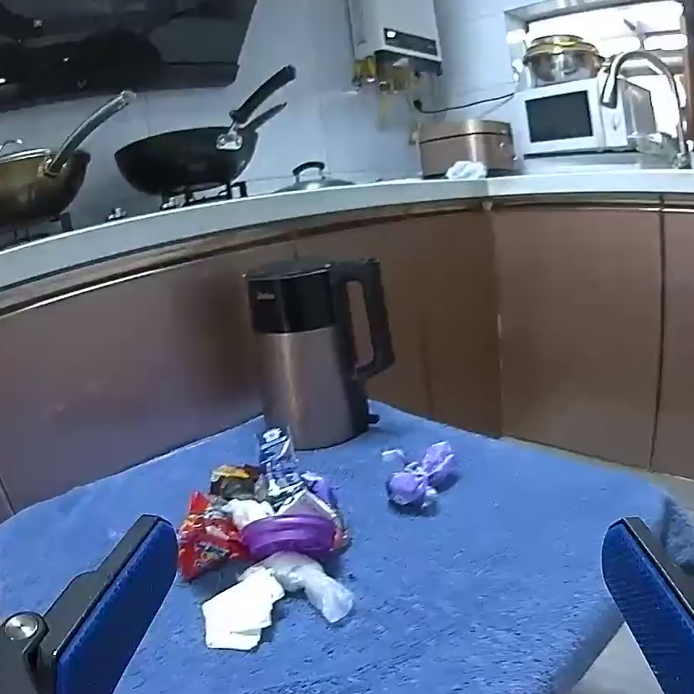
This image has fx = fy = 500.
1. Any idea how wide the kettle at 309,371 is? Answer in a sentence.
Measured across, the kettle at 309,371 comes to 18 centimeters.
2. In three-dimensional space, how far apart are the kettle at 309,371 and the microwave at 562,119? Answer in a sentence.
The distance from the kettle at 309,371 to the microwave at 562,119 is 137 centimeters.
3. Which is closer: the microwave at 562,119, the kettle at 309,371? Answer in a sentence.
Between the kettle at 309,371 and the microwave at 562,119, the nearer to the camera turns out to be the kettle.
